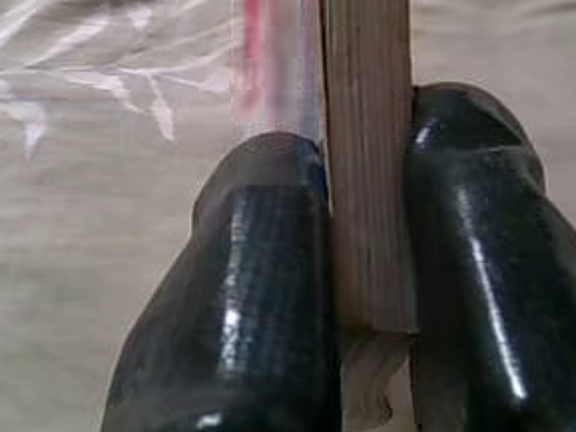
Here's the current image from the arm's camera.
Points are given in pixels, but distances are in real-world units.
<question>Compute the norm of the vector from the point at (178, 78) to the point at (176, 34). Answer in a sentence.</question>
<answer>The real-world distance between the point at (178, 78) and the point at (176, 34) is approximately 2.8cm.</answer>
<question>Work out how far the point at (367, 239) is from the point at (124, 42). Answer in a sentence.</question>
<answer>The point at (367, 239) and the point at (124, 42) sit about 29.7cm from each other.</answer>
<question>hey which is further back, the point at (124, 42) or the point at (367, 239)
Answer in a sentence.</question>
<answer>Comparing the point at (124, 42) with the point at (367, 239), the object at greater depth is the point at (124, 42).</answer>
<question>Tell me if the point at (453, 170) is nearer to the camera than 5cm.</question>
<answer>nope</answer>
